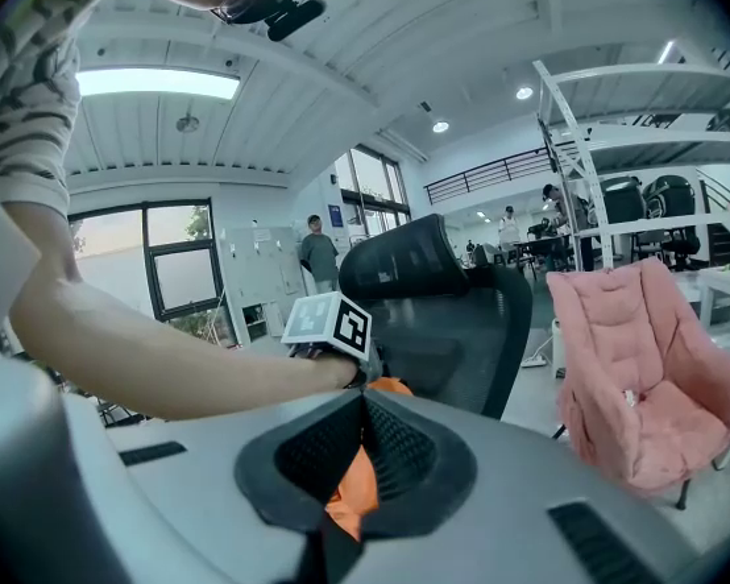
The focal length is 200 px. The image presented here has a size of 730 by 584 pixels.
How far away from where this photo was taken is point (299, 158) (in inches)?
101.00

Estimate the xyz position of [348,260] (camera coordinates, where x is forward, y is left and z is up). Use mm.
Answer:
(545, 46, 87)

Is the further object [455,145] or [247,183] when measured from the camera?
[455,145]

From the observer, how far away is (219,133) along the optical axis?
5.160 feet

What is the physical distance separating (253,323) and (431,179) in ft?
18.290

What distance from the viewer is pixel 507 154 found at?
3.832 metres

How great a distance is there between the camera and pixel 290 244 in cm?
254.1

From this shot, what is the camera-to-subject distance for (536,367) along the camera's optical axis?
1294 mm

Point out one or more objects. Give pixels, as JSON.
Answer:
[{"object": "bag", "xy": [392, 388]}]

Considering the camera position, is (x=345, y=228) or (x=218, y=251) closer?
(x=218, y=251)

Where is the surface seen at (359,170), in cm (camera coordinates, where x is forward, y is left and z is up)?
(446.4, 14.7, 296.9)

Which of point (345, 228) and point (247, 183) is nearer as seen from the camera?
point (247, 183)

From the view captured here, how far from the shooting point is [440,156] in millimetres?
4754

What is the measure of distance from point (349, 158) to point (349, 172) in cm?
36.6

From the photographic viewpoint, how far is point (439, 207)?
17.134ft

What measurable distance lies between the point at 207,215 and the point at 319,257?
181.4cm

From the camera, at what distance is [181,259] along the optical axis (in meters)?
2.130

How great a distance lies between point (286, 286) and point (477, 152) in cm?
559.9
